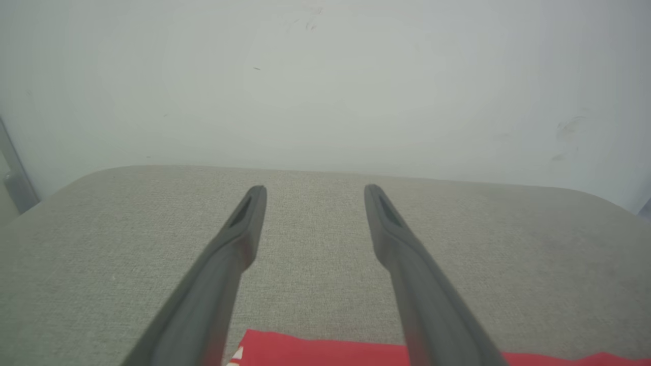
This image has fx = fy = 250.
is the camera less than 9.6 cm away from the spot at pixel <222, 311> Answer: yep
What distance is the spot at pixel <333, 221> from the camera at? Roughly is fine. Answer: 34 cm, roughly.
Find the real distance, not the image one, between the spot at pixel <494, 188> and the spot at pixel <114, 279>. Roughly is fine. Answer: My estimate is 60 cm.
